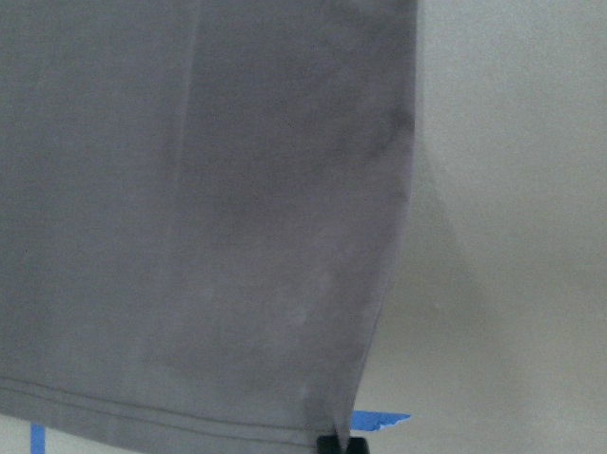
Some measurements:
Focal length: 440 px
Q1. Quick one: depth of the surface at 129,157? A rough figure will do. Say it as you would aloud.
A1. twenty-five centimetres

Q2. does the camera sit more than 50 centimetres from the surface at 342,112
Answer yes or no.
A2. no

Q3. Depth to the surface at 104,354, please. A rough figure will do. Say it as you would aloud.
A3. twenty-five centimetres

